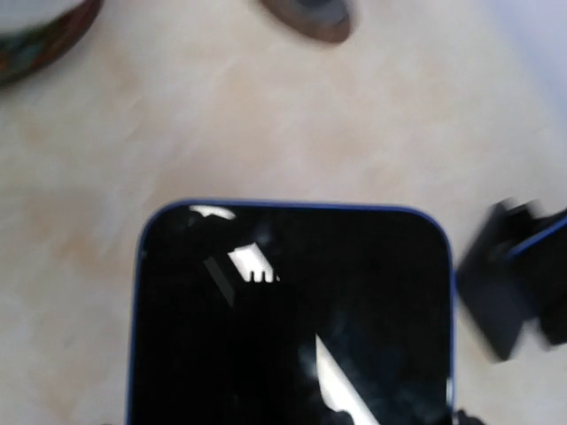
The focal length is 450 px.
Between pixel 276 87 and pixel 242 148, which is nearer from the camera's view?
pixel 242 148

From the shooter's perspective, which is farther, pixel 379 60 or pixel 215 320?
pixel 379 60

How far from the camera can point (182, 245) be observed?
0.314 ft

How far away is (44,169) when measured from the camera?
16.6 centimetres

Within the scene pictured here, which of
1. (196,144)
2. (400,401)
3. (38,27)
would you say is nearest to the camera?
(400,401)

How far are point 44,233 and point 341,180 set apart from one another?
0.155 metres

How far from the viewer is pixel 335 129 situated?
0.262 meters

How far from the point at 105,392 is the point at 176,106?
13.0cm

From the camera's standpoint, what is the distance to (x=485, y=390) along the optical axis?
254 mm

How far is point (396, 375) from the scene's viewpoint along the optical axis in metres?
0.088

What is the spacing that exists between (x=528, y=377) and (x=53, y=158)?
0.319 m

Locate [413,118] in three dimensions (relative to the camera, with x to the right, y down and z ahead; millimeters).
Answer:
(95, -67, 311)

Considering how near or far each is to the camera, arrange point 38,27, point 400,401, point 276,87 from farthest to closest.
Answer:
point 276,87 > point 38,27 > point 400,401

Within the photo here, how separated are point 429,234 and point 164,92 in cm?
15.5

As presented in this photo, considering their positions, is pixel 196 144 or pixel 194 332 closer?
pixel 194 332

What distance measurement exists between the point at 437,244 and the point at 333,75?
20.7 centimetres

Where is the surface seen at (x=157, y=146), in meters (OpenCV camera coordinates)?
(-0.054, -0.029, 0.196)

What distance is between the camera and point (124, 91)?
0.197 meters

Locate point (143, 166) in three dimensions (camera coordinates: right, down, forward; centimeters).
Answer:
(-5.8, -2.0, 18.9)

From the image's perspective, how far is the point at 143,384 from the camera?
0.293ft

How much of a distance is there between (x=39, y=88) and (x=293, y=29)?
16.1cm

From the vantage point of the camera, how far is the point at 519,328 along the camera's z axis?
285mm

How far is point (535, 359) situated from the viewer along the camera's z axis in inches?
11.58
